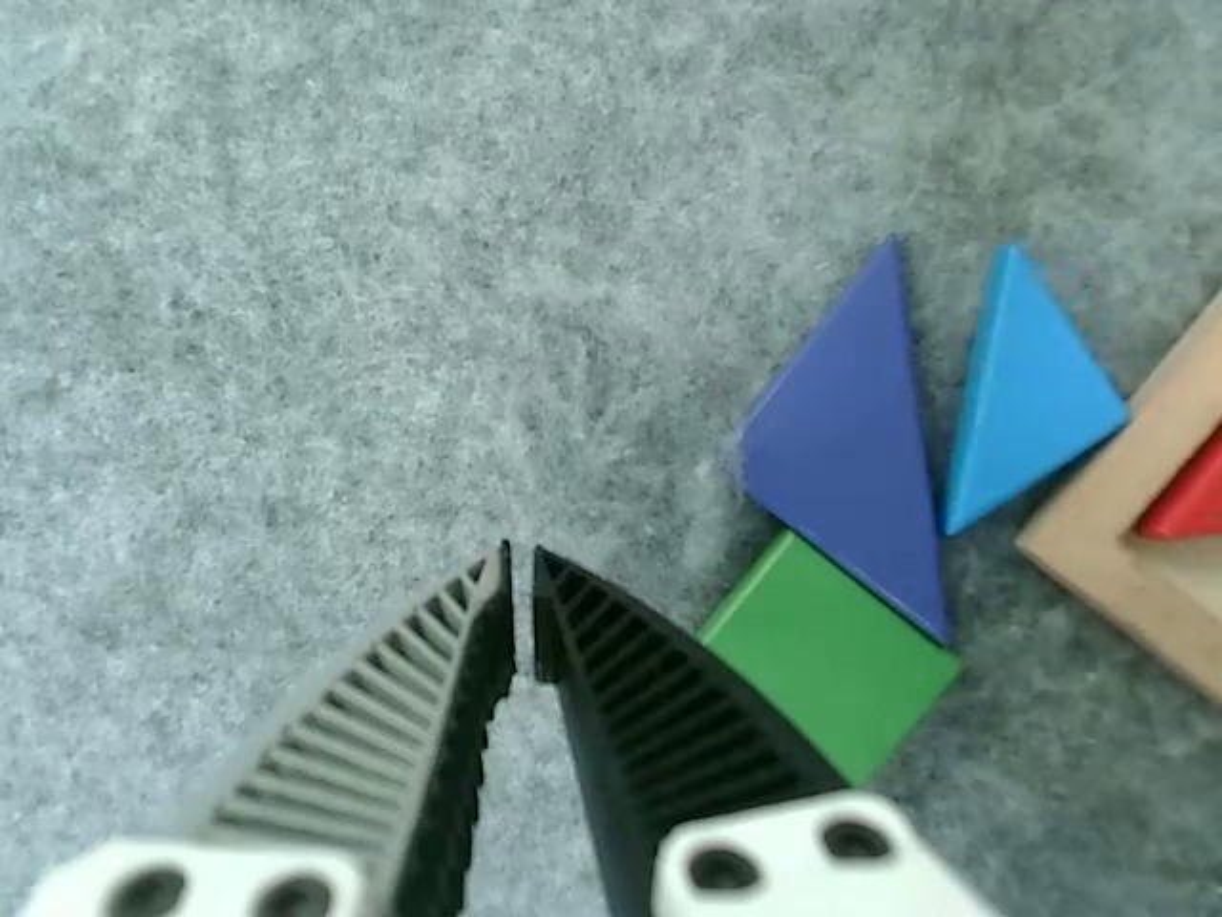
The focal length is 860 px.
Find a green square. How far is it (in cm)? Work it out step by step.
Position in the image: (831, 652)
Endpoints: (741, 581), (912, 728)
Span in pixels = sqrt((912 - 741)^2 + (728 - 581)^2) = 225 px
Real span: about 3.5 cm
Depth = focal length * real span / span in pixels = 860 * 3.5 / 225 = 13.4 cm
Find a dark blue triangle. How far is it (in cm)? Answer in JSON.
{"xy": [850, 461], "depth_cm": 13.8}
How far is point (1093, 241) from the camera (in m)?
0.143
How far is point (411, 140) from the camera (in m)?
0.153
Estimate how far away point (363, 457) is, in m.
0.155
